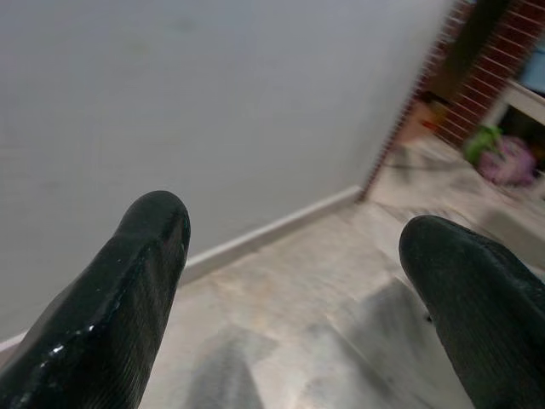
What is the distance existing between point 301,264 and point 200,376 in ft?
1.44

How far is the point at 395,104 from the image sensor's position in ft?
3.51

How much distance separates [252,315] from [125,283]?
930mm

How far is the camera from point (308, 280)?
1060 millimetres

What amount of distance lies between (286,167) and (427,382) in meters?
0.68

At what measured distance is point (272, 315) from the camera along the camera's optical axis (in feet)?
3.14

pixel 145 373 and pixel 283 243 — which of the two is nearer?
pixel 145 373

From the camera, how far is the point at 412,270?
10.1cm

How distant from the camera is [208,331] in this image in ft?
2.92

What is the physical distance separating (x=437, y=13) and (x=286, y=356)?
984 mm

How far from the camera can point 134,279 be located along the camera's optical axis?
6.2 centimetres

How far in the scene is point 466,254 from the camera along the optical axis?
0.254 feet

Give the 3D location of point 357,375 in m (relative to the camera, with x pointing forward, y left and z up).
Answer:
(0.894, -0.209, -0.441)

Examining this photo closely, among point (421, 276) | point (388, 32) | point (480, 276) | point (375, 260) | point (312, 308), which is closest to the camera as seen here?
point (480, 276)

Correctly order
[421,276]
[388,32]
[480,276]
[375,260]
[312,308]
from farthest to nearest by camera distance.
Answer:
[375,260] → [312,308] → [388,32] → [421,276] → [480,276]

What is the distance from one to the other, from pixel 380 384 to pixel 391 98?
0.80 meters

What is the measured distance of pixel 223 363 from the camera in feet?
2.78

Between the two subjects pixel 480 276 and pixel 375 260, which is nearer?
pixel 480 276

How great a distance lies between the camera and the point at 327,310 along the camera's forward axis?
3.285ft

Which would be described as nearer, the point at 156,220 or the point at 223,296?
the point at 156,220

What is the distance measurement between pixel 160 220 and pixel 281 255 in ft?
3.39

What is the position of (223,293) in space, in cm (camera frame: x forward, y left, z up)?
(96.9, 14.9, -24.8)

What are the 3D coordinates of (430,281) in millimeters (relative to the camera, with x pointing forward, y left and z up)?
(90, -40, -20)
